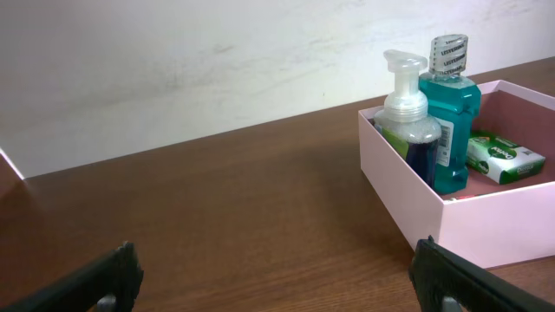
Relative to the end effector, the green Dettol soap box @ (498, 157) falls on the right.
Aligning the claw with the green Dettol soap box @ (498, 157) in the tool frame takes 261 millimeters right and 73 millimeters down.
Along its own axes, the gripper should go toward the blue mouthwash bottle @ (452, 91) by 173 millimeters right and 9 millimeters up.
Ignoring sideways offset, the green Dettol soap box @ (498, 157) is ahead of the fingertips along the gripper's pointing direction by 227 millimeters.
